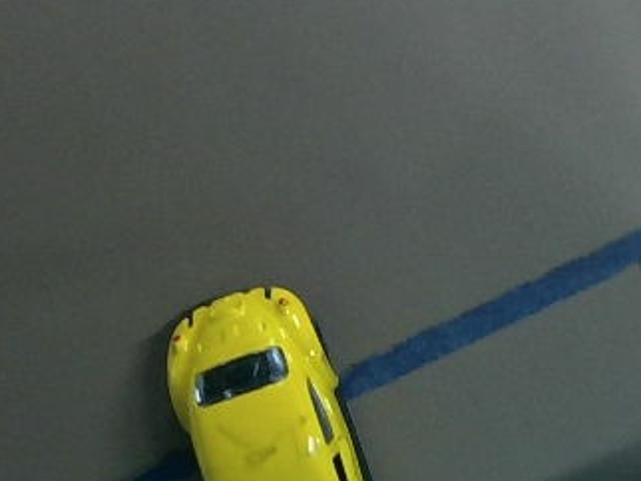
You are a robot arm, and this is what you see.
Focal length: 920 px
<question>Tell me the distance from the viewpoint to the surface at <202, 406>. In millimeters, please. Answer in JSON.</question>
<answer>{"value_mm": 252}</answer>
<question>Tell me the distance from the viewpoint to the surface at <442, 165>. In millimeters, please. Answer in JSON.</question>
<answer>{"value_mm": 284}</answer>
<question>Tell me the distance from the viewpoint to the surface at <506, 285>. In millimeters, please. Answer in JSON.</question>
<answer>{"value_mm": 284}</answer>
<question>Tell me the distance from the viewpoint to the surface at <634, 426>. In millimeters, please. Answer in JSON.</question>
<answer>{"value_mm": 283}</answer>
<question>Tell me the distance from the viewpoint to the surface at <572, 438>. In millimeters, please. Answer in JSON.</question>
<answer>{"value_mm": 284}</answer>
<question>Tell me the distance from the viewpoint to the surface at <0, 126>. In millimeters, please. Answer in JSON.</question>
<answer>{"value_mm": 288}</answer>
